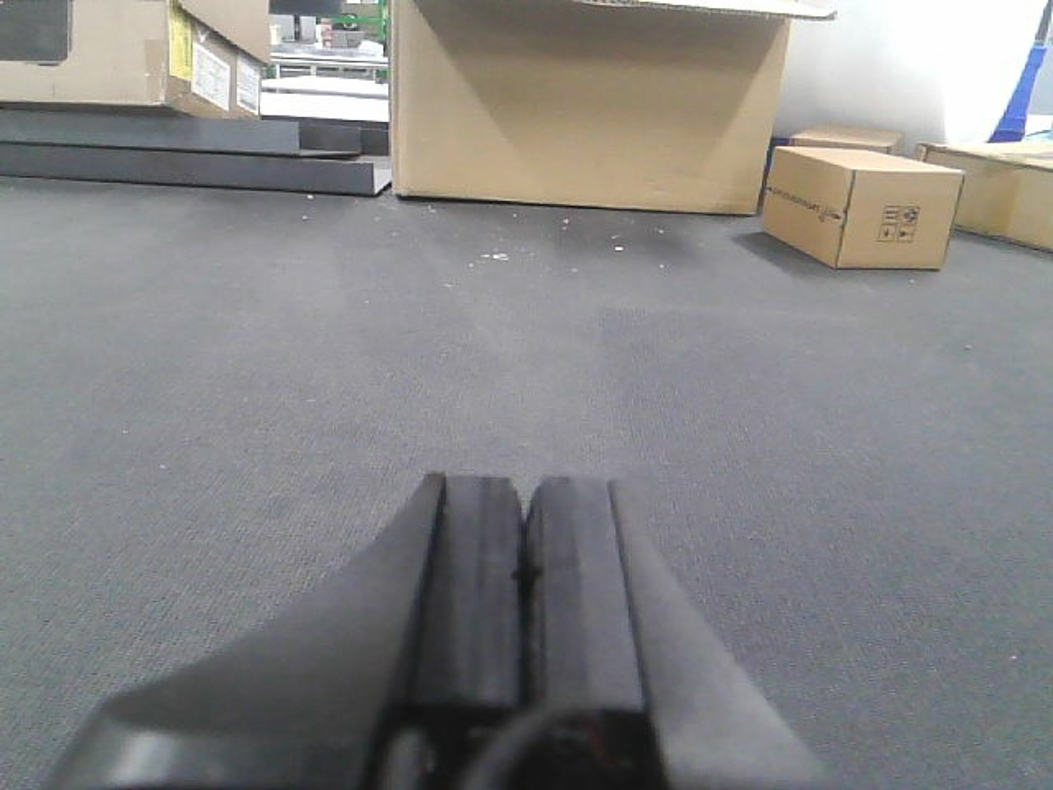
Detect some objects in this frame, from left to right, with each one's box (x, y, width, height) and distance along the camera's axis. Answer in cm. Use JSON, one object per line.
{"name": "large brown cardboard box", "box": [0, 0, 270, 117], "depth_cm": 96.9}
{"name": "black flat panel", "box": [0, 143, 390, 53], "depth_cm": 94.5}
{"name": "black flat panel", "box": [0, 110, 362, 46], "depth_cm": 92.9}
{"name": "large brown cardboard box", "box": [392, 0, 437, 214], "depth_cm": 93.5}
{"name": "small brown cardboard box", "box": [763, 146, 200, 124], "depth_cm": 76.3}
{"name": "small brown cardboard box", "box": [790, 125, 113, 30], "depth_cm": 97.5}
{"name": "large brown cardboard box", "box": [918, 140, 135, 110], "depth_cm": 92.4}

